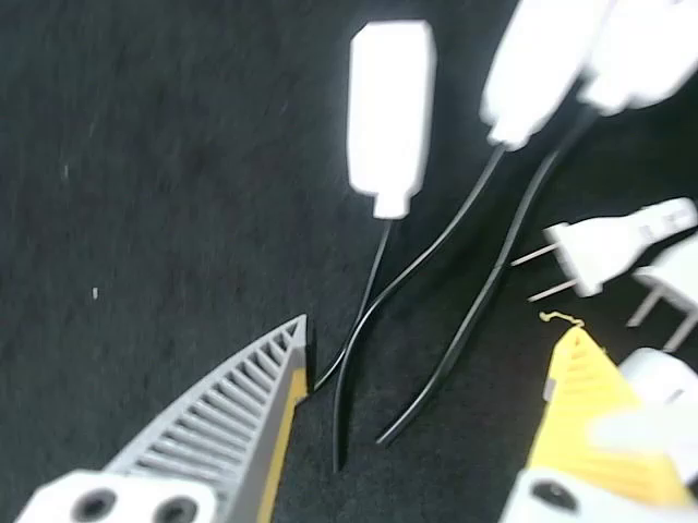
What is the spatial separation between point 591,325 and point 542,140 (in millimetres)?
64

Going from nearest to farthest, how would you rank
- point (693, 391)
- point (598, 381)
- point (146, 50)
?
point (598, 381) → point (693, 391) → point (146, 50)

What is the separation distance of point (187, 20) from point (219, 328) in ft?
0.386

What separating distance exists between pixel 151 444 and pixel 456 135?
5.34 inches

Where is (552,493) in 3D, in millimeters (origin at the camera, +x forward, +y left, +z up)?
(72, -31, -35)

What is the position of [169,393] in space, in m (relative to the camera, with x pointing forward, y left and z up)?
(0.194, 0.065, -0.054)

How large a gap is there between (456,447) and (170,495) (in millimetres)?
128

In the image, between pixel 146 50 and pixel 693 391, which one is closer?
pixel 693 391

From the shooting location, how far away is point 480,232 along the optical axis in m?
0.171

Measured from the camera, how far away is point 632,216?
0.515ft

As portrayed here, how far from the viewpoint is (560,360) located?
11.0 cm

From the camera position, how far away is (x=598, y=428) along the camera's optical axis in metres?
0.089

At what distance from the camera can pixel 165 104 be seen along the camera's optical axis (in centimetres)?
19.1

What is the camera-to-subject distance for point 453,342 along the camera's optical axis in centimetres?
17.4

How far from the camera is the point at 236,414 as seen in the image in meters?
0.094

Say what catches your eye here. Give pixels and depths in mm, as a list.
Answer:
- white two-prong plug (605, 245): 153 mm
- white outlet socket (392, 104): 149 mm

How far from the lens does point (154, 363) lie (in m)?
0.195

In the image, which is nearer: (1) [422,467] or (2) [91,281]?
(1) [422,467]
